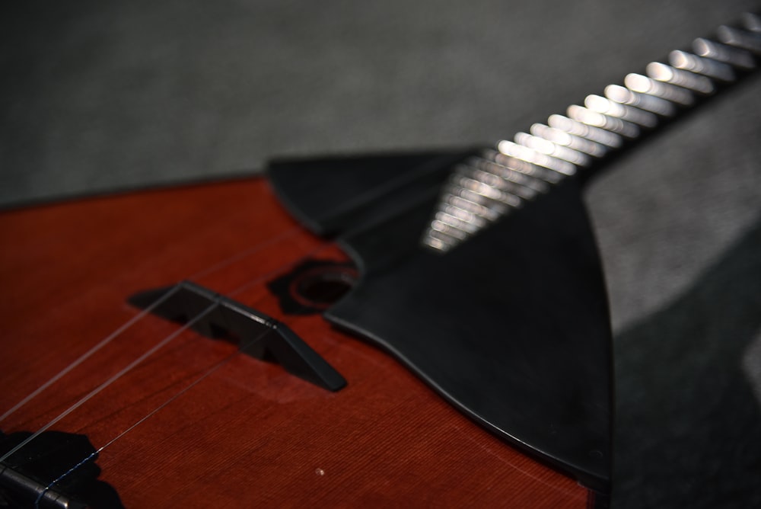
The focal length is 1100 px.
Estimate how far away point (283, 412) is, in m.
0.421
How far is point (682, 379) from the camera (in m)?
0.572
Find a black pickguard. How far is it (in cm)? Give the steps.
Position in the image: (476, 303)
Opposite edges: (278, 163), (610, 422)
Size in the image = √((610 - 278)² + (422 - 163)²) = 421 px
Real size ≈ 17.6 cm
Distance = focal length × real size / size in the image = 1100 × 17.6 / 421 = 46.0 cm
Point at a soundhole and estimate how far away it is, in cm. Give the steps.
Position in the image: (313, 286)
Opposite edges: (278, 297), (356, 272)
Size in the image = √((356 - 278)² + (297 - 272)²) = 82 px
Real size ≈ 3.7 cm
Distance = focal length × real size / size in the image = 1100 × 3.7 / 82 = 49.6 cm
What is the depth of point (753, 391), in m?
0.556
